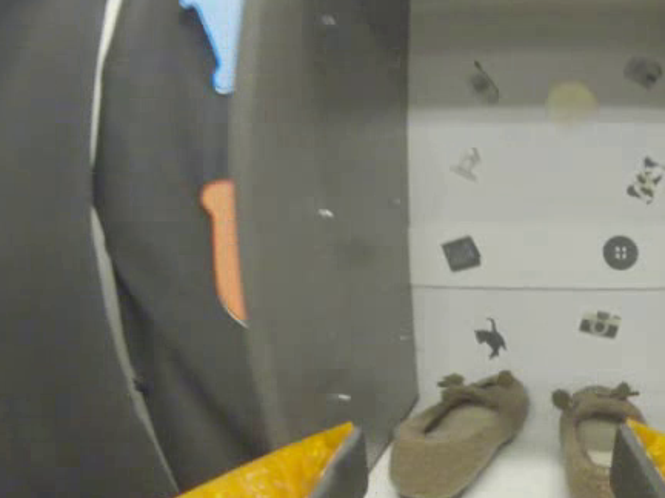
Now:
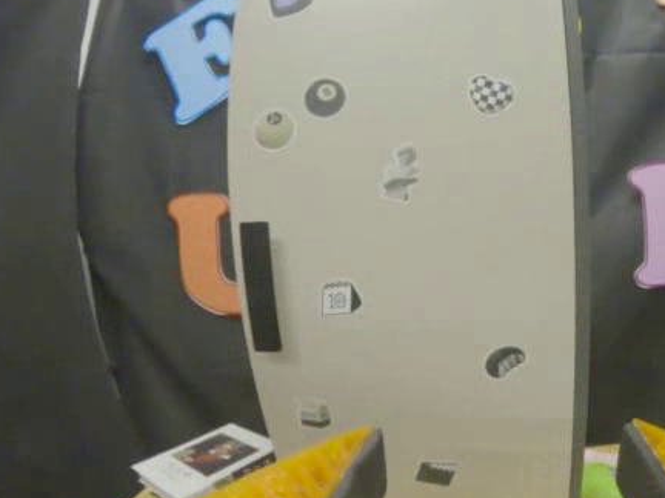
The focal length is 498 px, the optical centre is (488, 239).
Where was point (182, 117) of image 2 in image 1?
[222, 84]
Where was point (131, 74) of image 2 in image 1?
[165, 38]
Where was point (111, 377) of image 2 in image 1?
[135, 399]
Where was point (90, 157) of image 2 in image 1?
[111, 133]
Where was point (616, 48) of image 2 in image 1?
out of view
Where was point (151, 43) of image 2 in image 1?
out of view
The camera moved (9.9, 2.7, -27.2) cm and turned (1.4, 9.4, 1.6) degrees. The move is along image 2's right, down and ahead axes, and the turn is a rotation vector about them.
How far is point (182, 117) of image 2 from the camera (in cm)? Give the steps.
Match in image 1: (222, 84)
Lens distortion: too large to triangulate
Depth ≈ 97.7 cm
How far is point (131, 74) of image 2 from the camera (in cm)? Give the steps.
Match in image 1: (165, 38)
Lens distortion: too large to triangulate
Depth ≈ 94.2 cm
